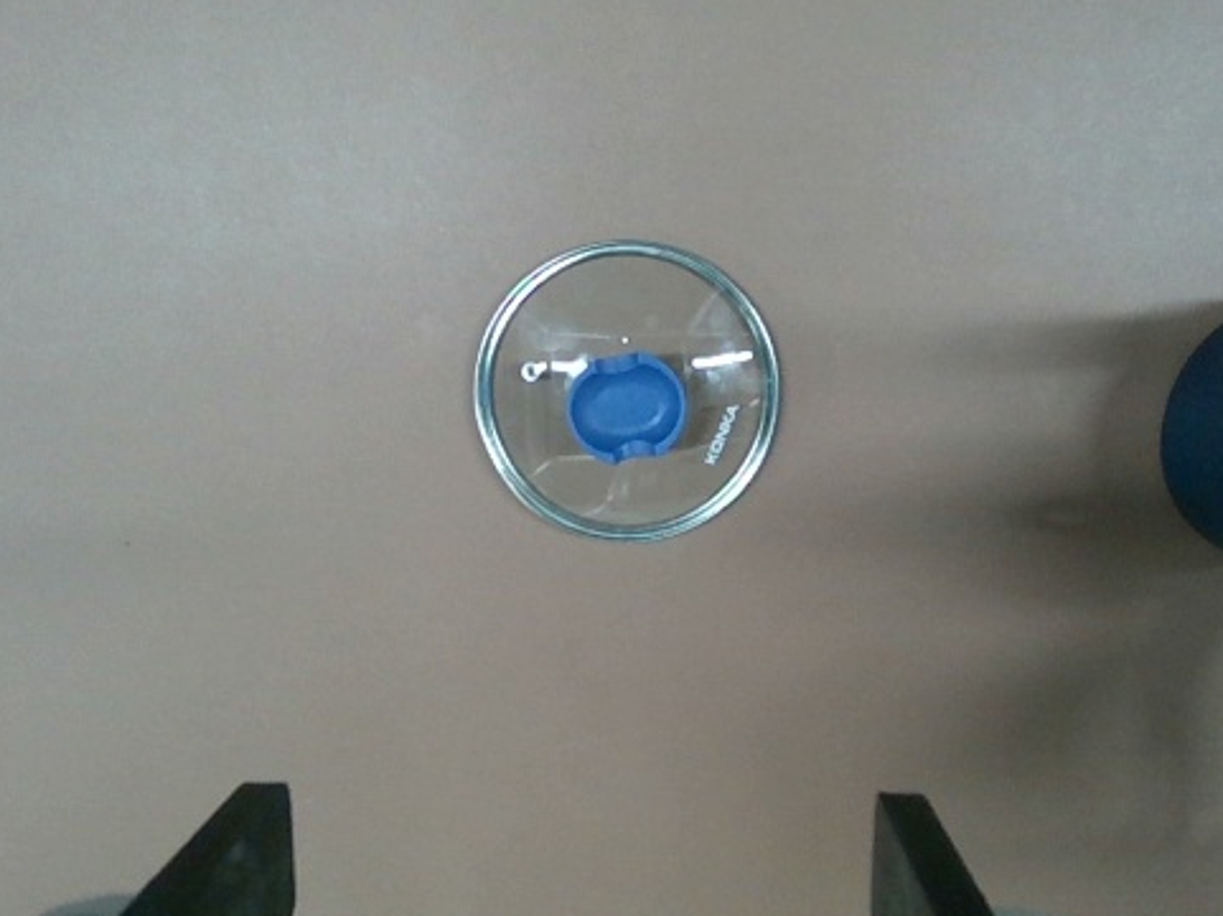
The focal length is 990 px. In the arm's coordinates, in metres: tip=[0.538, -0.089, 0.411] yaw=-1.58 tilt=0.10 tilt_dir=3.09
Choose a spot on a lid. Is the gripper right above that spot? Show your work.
Lid: at (629, 370)
Going straight down, the gripper lands at: (632, 451)
Gap right in the image ≈ 0.001 m
Gap up in the image ≈ 0.051 m
Image right, in the arm's axes = (cos(yaw), sin(yaw)) = (cos(-1.58), sin(-1.58)) = (-0.009, -1.000)
Image up, in the arm's axes = (-sin(yaw), cos(yaw)) = (1.000, -0.009)
Move = gap right · image right + gap up · image up = 0.001 · (-0.009, -1.000) + 0.051 · (1.000, -0.009) = (0.051, -0.001) m
Target = tip + move = (0.538, -0.089) + (0.051, -0.001) = (0.589, -0.090) m
Length of the move = √(0.051² + (-0.001)²) = 0.051 m
Lined up (within 0.02 m)? 0.051 ≥ 0.02, so no
